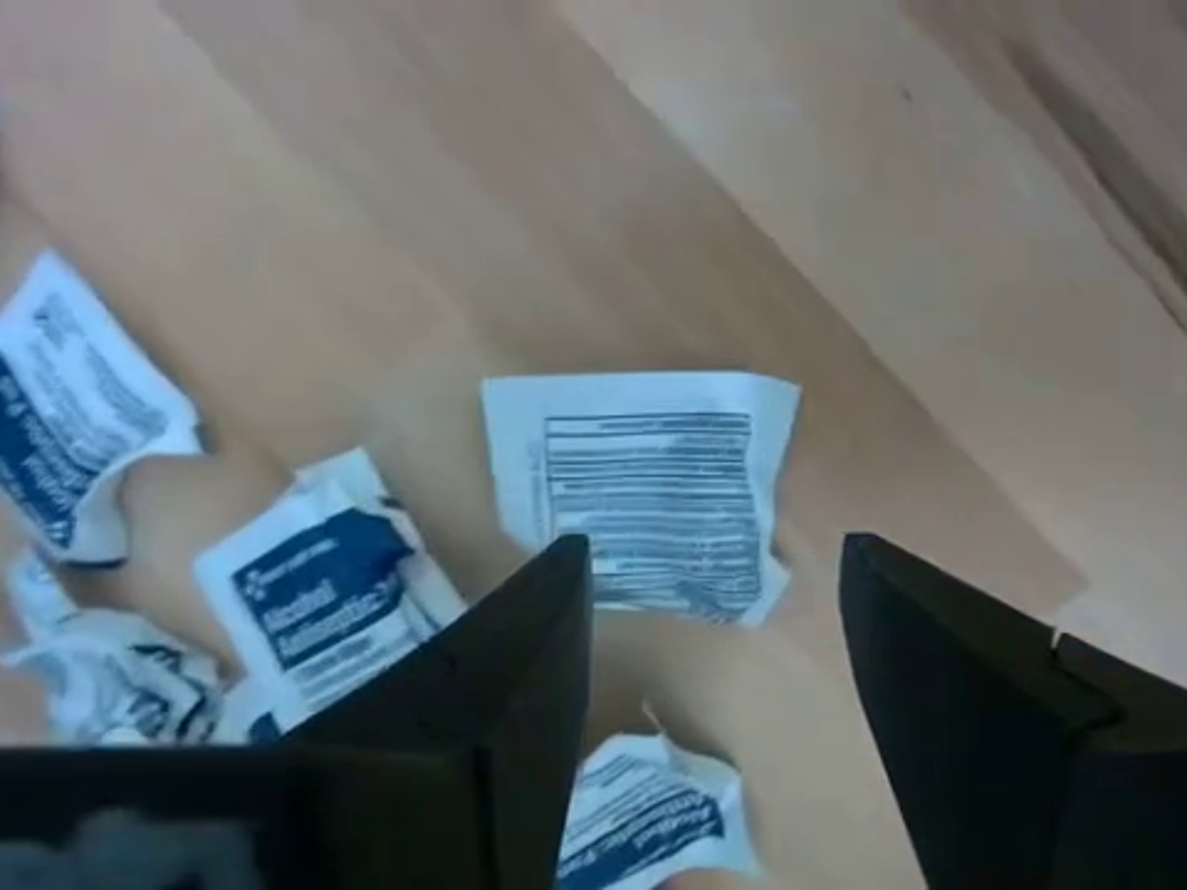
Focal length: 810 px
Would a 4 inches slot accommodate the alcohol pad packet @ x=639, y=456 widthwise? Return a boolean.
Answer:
True
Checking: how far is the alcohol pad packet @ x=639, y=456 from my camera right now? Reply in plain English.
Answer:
Approximately 5 inches.
